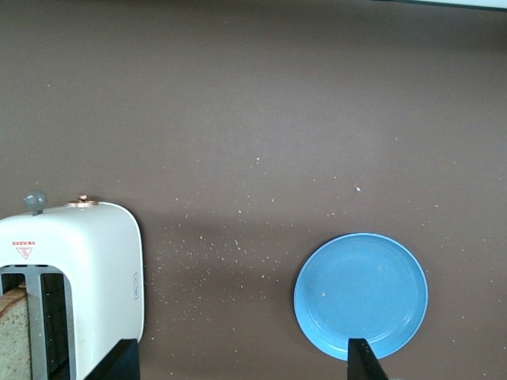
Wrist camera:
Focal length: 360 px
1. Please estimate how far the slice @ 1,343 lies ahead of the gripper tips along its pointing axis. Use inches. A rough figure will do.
7 in
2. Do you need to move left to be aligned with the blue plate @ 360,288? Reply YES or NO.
NO
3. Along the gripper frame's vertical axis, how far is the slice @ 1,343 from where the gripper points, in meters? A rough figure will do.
down by 0.08 m
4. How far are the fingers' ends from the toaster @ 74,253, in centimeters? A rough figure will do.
28 cm
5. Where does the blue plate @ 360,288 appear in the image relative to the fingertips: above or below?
above
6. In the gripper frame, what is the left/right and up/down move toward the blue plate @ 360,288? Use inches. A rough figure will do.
right by 6 in / down by 3 in
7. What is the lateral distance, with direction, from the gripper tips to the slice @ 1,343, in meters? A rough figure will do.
left by 0.25 m
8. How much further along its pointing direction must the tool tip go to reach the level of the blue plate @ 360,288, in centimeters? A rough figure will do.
37 cm
